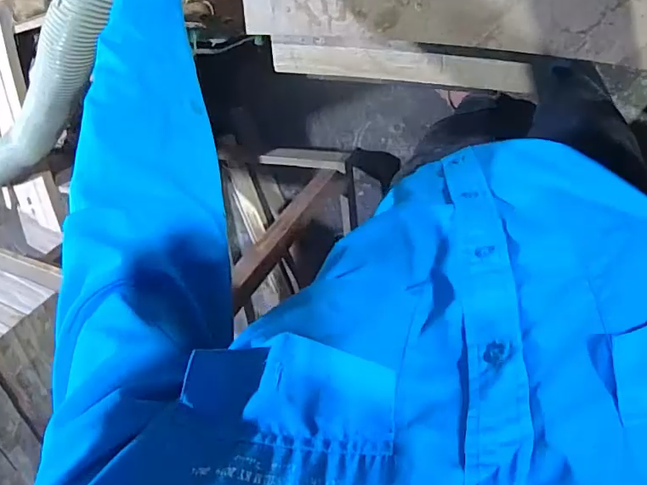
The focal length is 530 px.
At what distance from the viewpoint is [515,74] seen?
1.747 ft

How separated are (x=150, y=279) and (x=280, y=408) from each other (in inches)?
4.86

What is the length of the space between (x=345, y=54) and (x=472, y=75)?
0.501 ft

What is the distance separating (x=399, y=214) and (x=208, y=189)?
5.88 inches

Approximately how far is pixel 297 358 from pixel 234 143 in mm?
1595

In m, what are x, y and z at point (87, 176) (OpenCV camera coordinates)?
(-0.177, -0.046, 0.362)

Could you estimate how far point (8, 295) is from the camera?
990 mm

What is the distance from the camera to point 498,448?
20.7 centimetres

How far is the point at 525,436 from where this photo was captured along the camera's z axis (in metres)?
0.203

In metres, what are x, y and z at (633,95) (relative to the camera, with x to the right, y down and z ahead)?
(0.829, -0.368, 1.177)

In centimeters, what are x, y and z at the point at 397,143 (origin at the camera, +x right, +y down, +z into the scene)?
(22.3, -29.7, 155.8)

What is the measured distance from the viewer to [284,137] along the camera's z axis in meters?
1.660

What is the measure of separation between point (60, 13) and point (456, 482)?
0.954 meters

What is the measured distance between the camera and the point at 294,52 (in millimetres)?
619

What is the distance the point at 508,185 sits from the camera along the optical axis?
384mm

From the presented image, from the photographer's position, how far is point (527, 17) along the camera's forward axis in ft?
1.548

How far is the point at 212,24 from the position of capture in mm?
930
